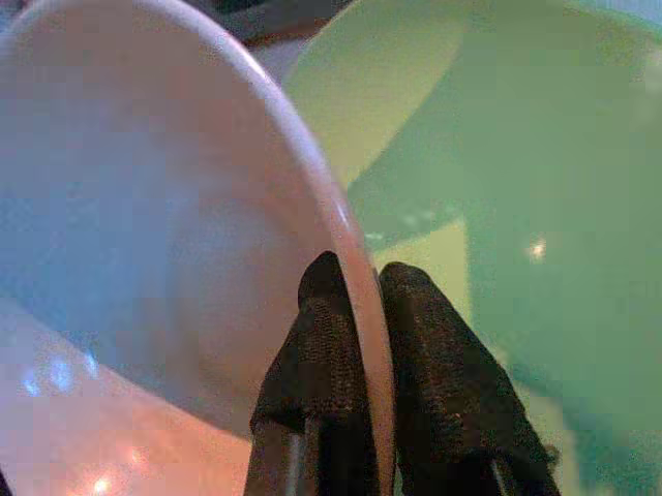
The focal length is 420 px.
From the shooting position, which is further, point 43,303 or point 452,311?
point 43,303

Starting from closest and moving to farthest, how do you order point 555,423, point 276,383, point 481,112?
point 276,383 < point 555,423 < point 481,112

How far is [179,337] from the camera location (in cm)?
15.3

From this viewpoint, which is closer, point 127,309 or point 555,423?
point 555,423

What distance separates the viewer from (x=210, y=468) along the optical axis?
0.146 m

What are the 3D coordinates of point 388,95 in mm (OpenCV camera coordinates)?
(20, -59, 158)

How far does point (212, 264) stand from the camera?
139mm

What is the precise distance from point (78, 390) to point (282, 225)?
114mm

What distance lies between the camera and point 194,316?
0.488ft

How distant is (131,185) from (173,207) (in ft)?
0.054

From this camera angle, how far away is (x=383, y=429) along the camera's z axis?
64mm

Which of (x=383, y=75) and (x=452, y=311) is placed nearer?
(x=452, y=311)

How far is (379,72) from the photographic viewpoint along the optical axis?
163 mm

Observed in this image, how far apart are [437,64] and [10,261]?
0.561ft

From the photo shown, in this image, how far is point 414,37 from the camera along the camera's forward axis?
0.505 feet

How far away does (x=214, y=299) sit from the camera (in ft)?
0.466

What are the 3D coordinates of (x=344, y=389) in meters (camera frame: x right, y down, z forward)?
(0.001, 0.020, 0.060)

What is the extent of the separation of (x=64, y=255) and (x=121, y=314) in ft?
0.099

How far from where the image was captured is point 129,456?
15.5 centimetres

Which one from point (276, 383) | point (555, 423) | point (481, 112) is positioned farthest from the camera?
point (481, 112)

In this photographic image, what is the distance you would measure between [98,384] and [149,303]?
42 millimetres

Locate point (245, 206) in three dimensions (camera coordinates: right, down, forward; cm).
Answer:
(-2.7, -1.3, 12.6)

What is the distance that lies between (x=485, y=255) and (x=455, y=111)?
0.050m
